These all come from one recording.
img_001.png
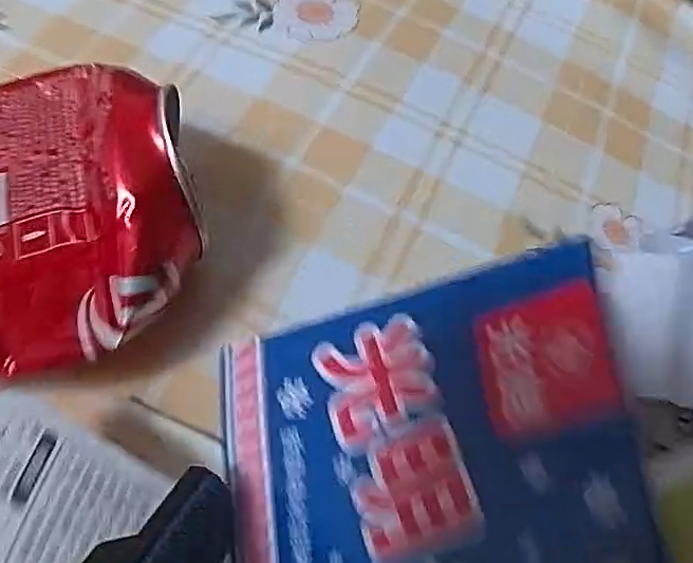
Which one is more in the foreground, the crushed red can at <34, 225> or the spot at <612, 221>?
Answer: The crushed red can at <34, 225>
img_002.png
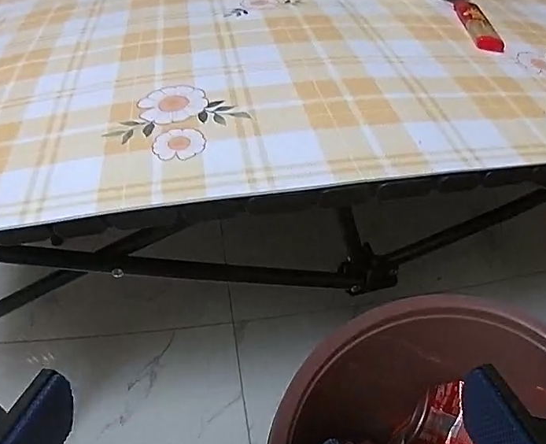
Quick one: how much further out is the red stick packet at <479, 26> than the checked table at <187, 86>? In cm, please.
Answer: 6.2 centimetres
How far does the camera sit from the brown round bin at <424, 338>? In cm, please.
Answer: 36.9 centimetres
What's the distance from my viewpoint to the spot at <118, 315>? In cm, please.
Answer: 74.3 centimetres
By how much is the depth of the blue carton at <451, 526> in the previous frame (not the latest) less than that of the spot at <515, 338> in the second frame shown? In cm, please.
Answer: 24.7 centimetres
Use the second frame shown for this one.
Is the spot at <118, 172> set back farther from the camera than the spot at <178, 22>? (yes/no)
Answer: No
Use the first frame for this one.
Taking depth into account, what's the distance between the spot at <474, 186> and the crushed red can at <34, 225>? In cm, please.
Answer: 15.4 centimetres
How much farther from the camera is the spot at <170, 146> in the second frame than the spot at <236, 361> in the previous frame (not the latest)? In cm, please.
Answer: 9.8 centimetres
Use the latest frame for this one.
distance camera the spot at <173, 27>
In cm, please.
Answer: 33.9 centimetres
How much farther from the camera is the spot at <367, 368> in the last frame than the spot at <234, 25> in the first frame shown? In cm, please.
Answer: 11.0 centimetres
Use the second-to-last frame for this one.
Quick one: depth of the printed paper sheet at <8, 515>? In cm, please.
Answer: 12.7 centimetres
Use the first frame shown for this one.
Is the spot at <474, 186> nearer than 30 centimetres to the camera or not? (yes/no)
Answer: Yes
